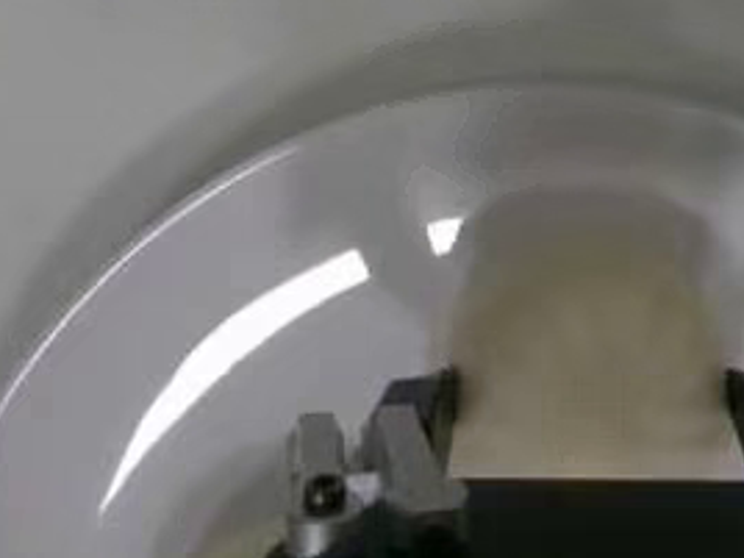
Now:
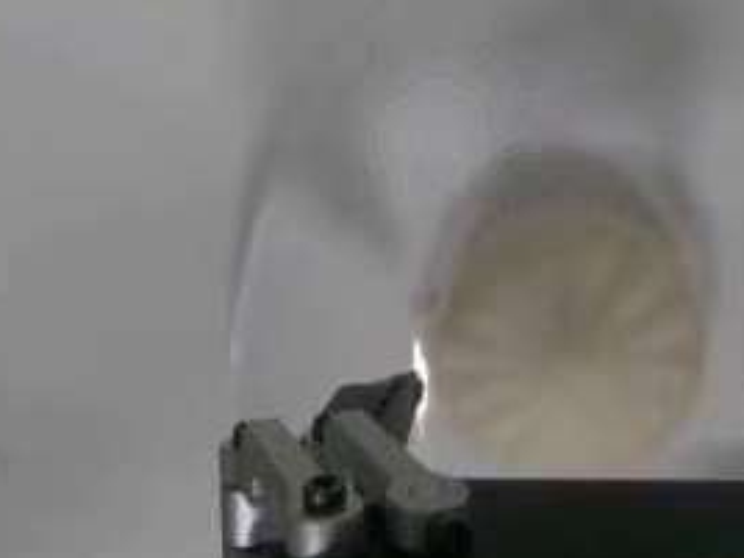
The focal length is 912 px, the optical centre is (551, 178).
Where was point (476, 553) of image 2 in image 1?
on the gripper
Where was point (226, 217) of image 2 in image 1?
out of view
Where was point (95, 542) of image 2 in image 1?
out of view
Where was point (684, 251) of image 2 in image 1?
hidden
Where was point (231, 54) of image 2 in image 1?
out of view
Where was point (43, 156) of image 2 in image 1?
out of view
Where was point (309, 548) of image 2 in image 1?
on the gripper
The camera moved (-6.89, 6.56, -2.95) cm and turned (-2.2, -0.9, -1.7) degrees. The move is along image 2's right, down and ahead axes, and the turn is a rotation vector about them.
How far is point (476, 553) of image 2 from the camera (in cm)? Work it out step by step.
Match in image 1: it moves with the camera, so can't triangulate
Estimated depth: about 14.6 cm
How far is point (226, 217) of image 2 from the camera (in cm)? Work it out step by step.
Match in image 1: out of view, so can't triangulate
Estimated depth: about 27.9 cm
